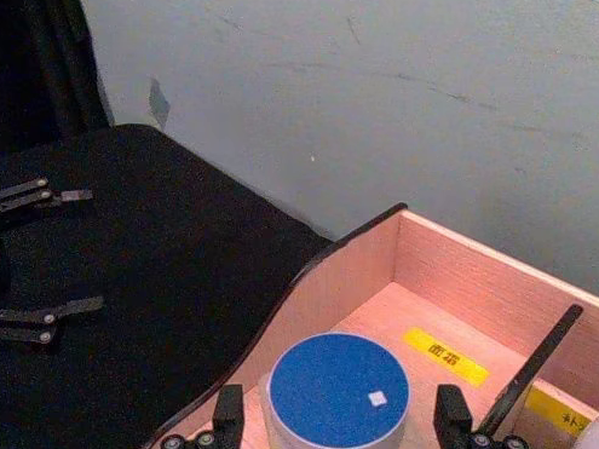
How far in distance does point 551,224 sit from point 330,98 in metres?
0.21

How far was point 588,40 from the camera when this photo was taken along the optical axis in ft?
0.80

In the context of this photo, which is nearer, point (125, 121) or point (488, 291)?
point (488, 291)

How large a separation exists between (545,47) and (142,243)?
399 mm

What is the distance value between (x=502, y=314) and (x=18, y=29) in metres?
0.80

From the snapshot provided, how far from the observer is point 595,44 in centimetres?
24.2

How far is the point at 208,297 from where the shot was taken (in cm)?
42.6

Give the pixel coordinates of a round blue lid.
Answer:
[339, 391]

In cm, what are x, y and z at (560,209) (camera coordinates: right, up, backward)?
(16.3, 0.9, -29.1)

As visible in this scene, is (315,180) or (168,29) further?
(168,29)

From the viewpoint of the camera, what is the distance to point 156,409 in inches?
13.02

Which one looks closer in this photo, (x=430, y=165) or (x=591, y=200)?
(x=591, y=200)

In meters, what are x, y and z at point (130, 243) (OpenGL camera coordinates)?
(-0.175, -0.020, -0.499)

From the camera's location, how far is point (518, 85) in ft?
0.93

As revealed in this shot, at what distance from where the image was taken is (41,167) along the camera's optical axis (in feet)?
2.14

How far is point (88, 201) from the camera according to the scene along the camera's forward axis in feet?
0.98

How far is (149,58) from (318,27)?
0.36 m

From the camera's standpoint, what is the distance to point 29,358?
376 mm
